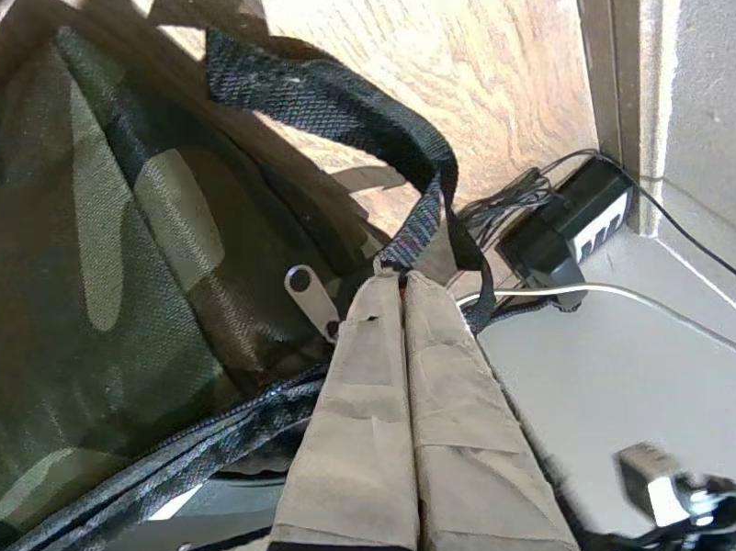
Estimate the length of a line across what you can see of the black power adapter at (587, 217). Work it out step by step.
Actual size ≈ 15.1 cm
Opposite edges: (520, 277), (629, 182)
Size in pixels = √((629 - 520)² + (277 - 182)²) = 145 px
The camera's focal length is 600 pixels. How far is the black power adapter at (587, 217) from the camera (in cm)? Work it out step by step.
Distance = focal length · actual size / size in pixels = 600 · 15.1 / 145 = 62.5 cm
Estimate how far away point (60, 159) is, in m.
0.203
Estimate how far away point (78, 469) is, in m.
0.190
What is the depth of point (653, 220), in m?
0.737
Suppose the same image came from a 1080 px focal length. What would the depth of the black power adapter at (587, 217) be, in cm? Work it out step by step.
Distance = focal length · actual size / size in pixels = 1080 · 15.1 / 145 = 112.5 cm
